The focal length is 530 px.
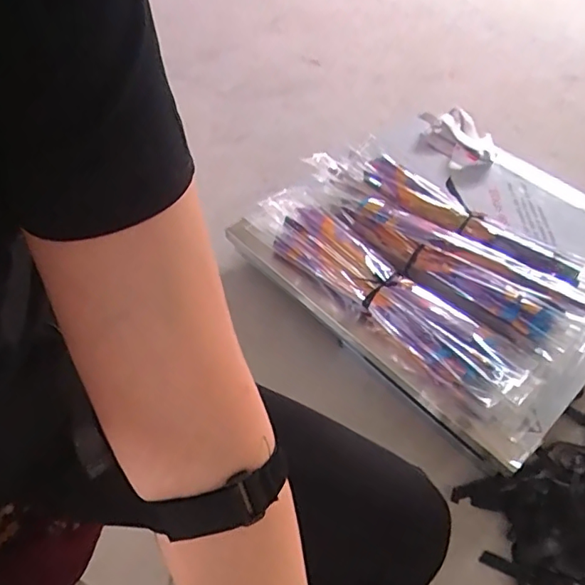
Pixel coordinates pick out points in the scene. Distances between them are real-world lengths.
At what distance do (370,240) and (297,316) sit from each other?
9.52 inches

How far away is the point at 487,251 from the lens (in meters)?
1.095

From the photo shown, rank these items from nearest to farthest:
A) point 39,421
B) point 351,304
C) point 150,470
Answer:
point 150,470 < point 39,421 < point 351,304

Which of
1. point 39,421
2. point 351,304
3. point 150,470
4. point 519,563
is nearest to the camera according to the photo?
point 150,470

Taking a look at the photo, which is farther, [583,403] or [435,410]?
[583,403]

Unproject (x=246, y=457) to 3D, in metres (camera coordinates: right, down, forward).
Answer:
(-0.025, 0.089, 0.287)

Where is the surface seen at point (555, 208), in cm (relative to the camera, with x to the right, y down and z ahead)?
(67.2, -21.5, 135.0)

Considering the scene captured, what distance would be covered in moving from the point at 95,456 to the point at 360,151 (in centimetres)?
102.3

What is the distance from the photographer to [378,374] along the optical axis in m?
1.094

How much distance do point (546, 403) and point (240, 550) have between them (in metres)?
0.859

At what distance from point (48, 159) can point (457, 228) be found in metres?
1.011

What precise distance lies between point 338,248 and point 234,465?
85.3cm

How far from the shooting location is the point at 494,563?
0.896 metres

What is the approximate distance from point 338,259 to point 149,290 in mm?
880

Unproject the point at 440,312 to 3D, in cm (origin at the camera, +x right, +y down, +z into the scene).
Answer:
(29.1, 4.0, 104.3)

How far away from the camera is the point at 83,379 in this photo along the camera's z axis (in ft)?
0.902

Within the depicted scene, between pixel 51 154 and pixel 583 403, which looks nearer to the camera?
pixel 51 154

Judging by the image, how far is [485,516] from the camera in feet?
3.118

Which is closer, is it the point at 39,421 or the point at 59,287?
the point at 59,287

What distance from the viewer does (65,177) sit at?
0.304 meters

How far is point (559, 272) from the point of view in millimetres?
1097

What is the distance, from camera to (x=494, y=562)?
2.943ft

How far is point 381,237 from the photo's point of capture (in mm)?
1162
